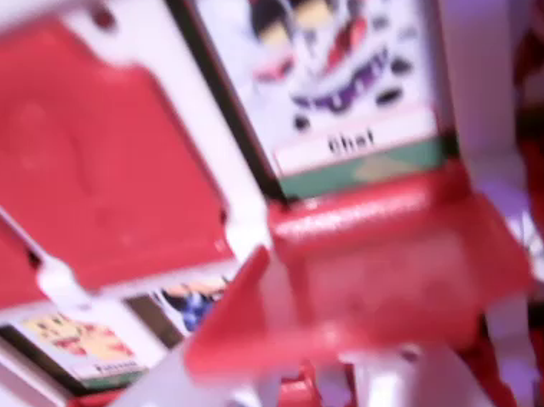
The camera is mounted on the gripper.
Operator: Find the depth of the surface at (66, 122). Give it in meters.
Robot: About 0.058 m.
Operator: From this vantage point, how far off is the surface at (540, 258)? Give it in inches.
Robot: About 3.0 in.
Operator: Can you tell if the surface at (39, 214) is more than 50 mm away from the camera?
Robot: Yes.
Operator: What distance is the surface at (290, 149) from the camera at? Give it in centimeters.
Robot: About 6.4 cm.
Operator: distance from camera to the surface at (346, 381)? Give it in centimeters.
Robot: About 8.9 cm.
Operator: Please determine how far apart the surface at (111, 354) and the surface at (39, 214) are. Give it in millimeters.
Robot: About 47 mm.
